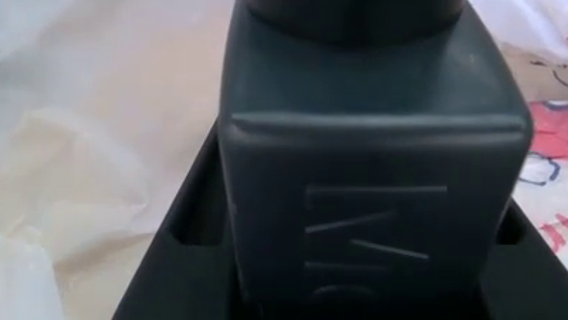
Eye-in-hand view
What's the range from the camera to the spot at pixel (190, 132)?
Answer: 19.8cm
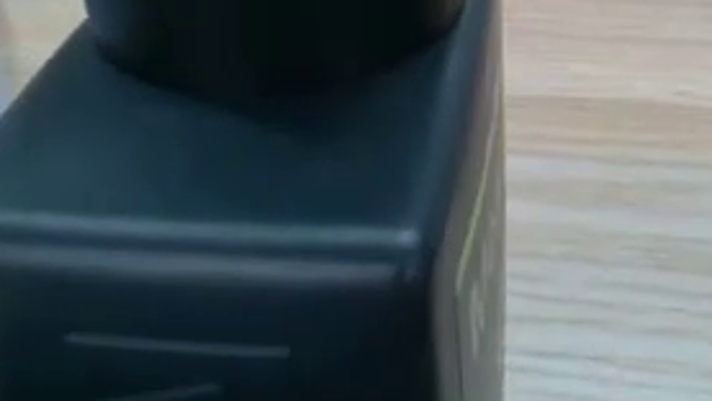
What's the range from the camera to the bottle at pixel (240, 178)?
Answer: 5.5cm
